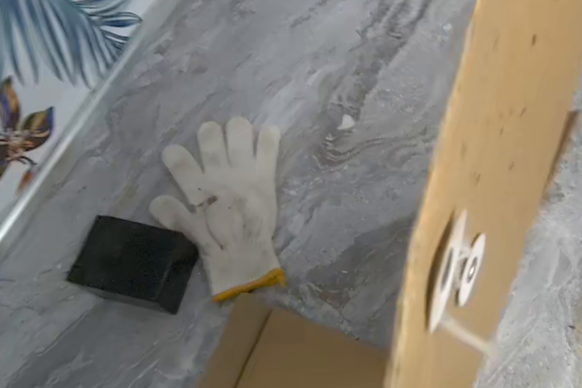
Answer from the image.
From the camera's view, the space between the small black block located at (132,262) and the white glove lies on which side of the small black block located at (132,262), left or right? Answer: right
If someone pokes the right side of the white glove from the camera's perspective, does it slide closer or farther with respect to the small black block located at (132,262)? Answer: closer
